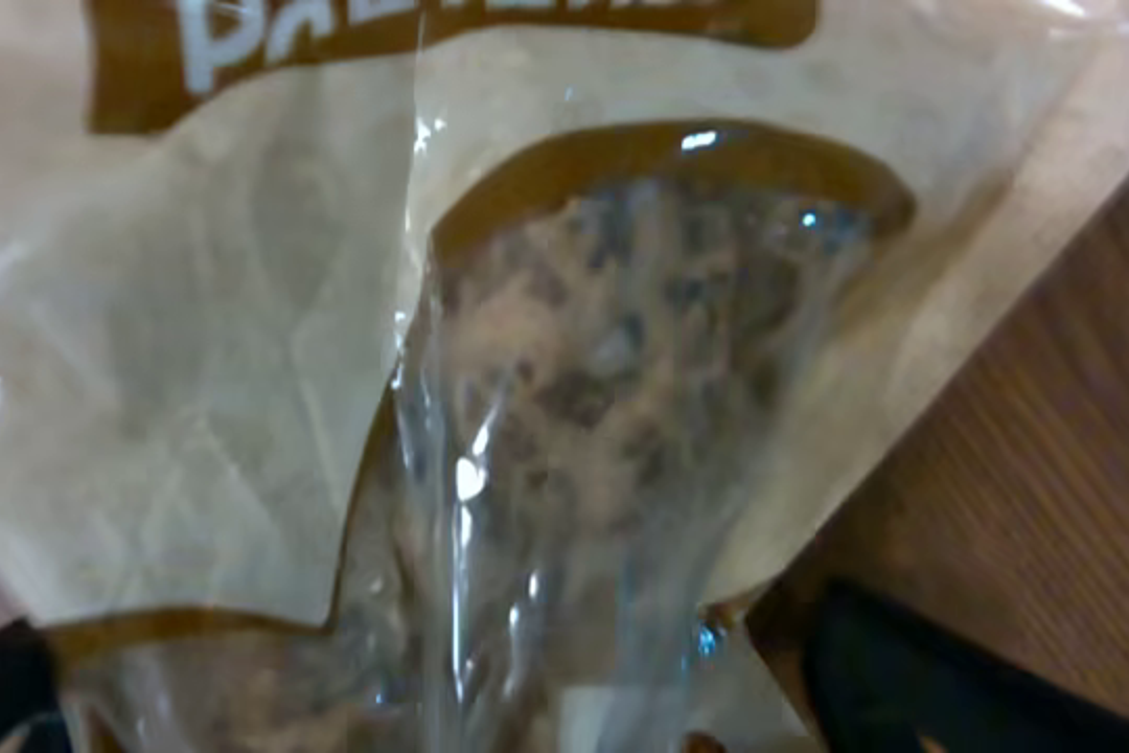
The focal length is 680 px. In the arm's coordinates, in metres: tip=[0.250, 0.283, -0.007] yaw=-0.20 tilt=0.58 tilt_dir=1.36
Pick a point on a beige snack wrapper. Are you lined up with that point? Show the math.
Beige snack wrapper: pixel (126, 264)
Spot straight below the gripper: (476, 607)
Offset right in the picture ≈ -0.055 m
Offset up in the picture ≈ 0.052 m
Picture right, in the arm's axes = (cos(yaw), sin(yaw)) = (cos(-0.20), sin(-0.20)) = (0.980, -0.199)
Picture up, in the arm's axes = (-sin(yaw), cos(yaw)) = (0.199, 0.980)
Move = offset right × picture right + offset up × picture up = -0.055 × (0.980, -0.199) + 0.052 × (0.199, 0.980) = (-0.044, 0.062) m
New position = tip + move = (0.250, 0.283) + (-0.044, 0.062) = (0.206, 0.345) m
Distance to move = √((-0.044)² + 0.062²) = 0.076 m
Lined up (within 0.02 m)? 0.076 ≥ 0.02, so no
